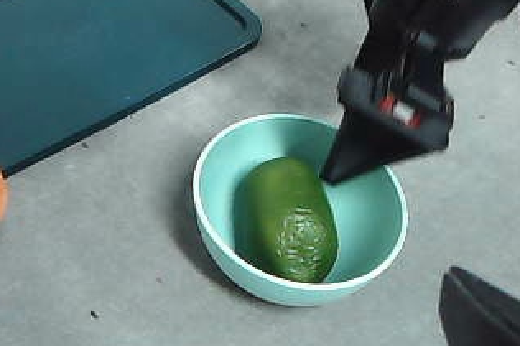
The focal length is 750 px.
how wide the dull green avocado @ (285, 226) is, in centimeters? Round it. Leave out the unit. 6
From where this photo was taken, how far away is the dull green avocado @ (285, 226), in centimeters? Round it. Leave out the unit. 42
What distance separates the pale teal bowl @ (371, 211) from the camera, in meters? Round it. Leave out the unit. 0.44
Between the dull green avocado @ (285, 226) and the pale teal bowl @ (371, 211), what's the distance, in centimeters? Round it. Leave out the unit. 6
